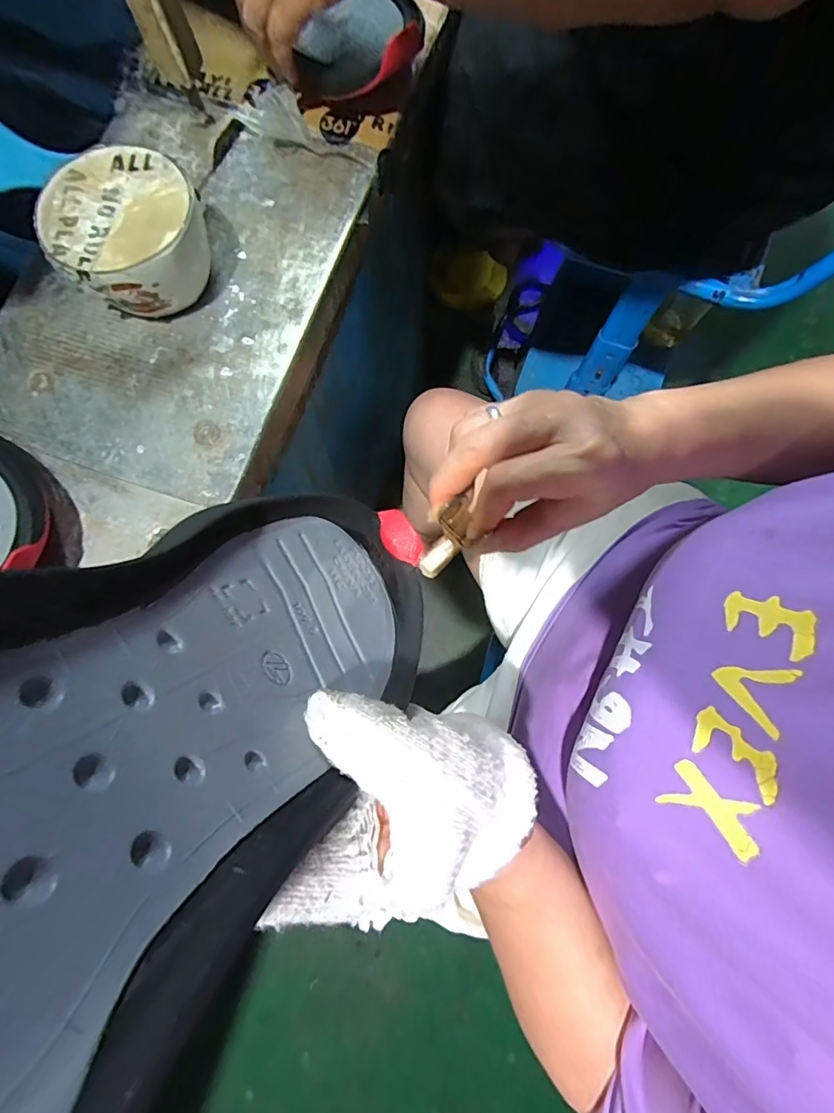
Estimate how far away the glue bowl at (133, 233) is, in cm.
35.4
